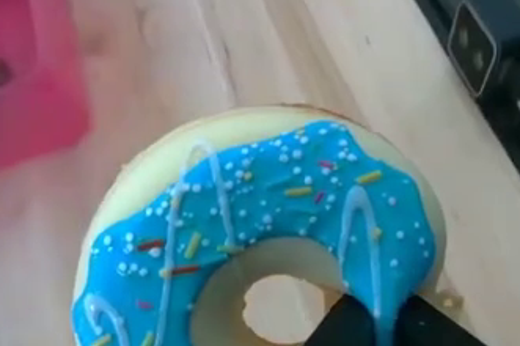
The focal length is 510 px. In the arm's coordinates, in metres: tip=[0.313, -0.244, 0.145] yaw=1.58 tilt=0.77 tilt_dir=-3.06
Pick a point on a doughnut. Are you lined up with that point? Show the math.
Doughnut: at (272, 191)
Spot straight below the gripper: (381, 307)
Gap right in the picture ≈ -0.020 m
Gap up in the picture ≈ 0.016 m
Picture right, in the arm's axes = (cos(yaw), sin(yaw)) = (cos(1.58), sin(1.58)) = (-0.009, 1.000)
Picture up, in the arm's axes = (-sin(yaw), cos(yaw)) = (-1.000, -0.009)
Move = gap right × picture right + gap up × picture up = -0.020 × (-0.009, 1.000) + 0.016 × (-1.000, -0.009) = (-0.016, -0.020) m
Goal = tip + move = (0.313, -0.244) + (-0.016, -0.020) = (0.297, -0.264) m
Distance to move = √((-0.016)² + (-0.020)²) = 0.026 m
Lined up (within 0.02 m)? 0.026 ≥ 0.02, so no
